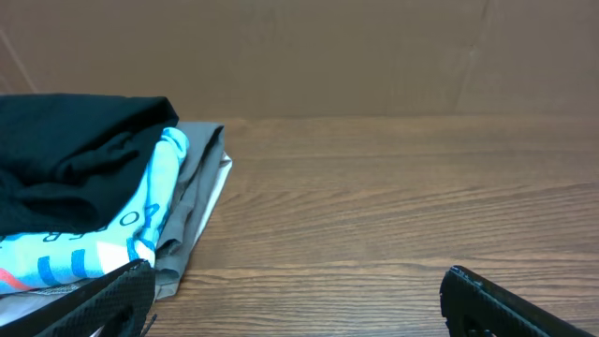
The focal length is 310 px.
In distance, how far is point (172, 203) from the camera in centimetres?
29.3

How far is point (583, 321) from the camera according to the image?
25.8cm

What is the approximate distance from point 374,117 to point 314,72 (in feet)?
0.510

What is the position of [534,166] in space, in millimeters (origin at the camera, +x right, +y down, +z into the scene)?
(365, -5, 469)

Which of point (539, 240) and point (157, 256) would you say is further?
point (539, 240)

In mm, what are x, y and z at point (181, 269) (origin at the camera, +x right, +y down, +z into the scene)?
(-105, 87, 265)

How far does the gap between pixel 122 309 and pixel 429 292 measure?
0.893ft

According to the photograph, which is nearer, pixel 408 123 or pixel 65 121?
pixel 65 121

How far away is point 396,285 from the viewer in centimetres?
28.6

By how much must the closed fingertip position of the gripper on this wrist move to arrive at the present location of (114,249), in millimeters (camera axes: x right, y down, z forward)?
(-133, 24, 121)

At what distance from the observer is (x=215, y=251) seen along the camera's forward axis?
12.54 inches

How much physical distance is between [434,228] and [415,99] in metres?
0.343

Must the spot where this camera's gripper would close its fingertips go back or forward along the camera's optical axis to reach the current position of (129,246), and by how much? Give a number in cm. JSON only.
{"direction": "forward", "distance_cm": 12.6}

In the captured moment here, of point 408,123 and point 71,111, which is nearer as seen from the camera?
point 71,111

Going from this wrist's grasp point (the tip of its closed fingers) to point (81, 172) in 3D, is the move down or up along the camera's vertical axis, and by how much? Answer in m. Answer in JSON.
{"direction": "up", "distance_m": 0.031}

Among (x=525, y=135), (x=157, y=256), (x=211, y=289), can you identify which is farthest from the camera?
(x=525, y=135)

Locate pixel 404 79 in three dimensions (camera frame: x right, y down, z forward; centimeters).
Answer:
(20.1, -17.5, 58.7)

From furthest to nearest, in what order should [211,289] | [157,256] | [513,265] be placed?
[513,265], [211,289], [157,256]

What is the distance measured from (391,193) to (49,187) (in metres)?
0.364

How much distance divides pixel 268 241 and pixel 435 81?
0.471m

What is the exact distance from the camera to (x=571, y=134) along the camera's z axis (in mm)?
563

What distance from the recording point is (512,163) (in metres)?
0.474

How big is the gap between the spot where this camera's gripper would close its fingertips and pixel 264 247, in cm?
23.7

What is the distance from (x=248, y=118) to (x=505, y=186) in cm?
45.3

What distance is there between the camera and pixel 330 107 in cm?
60.9

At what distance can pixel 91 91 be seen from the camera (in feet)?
1.844

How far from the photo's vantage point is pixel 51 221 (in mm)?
227
